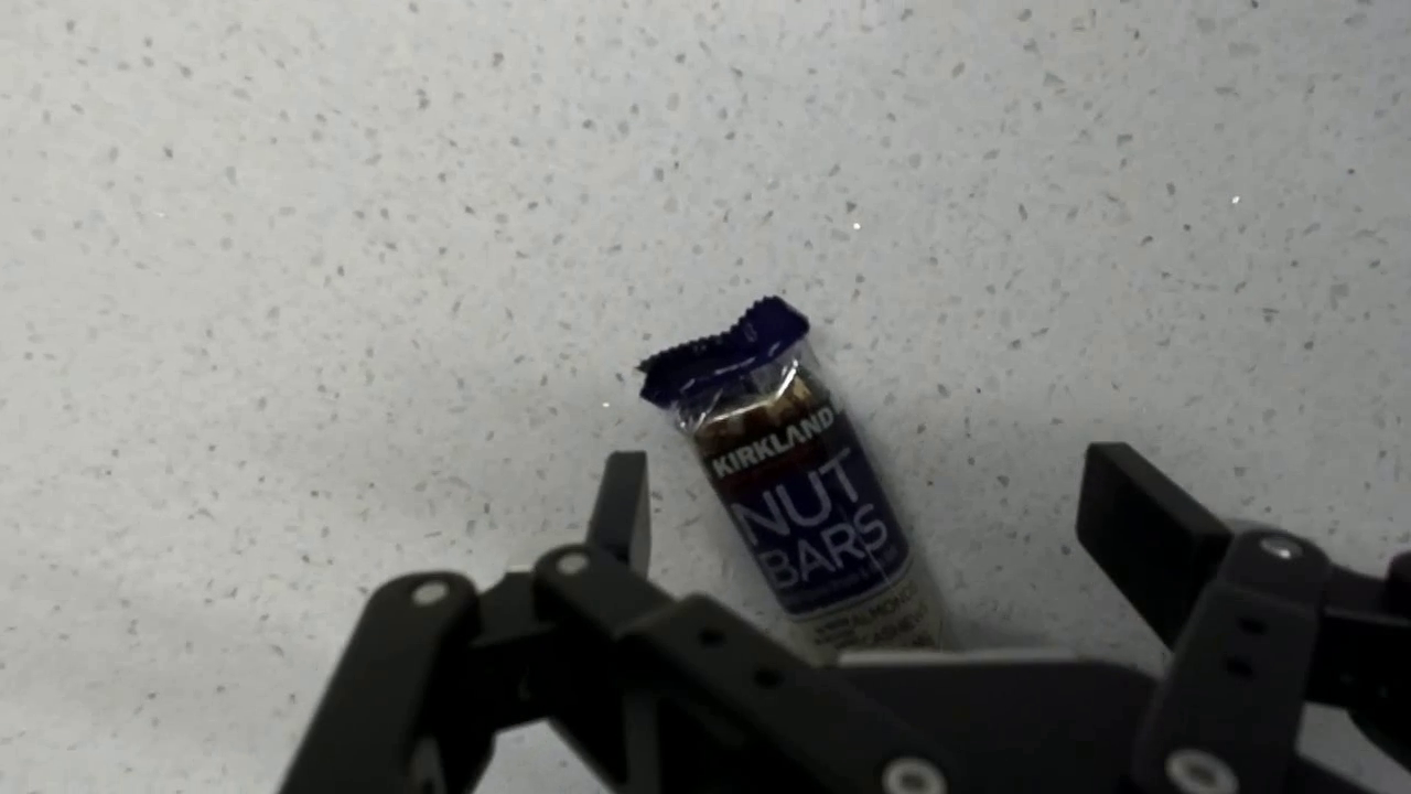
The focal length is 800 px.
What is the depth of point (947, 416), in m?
0.20
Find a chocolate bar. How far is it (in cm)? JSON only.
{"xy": [736, 384], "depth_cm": 18.4}
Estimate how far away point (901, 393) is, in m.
0.20
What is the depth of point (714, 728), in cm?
8.3
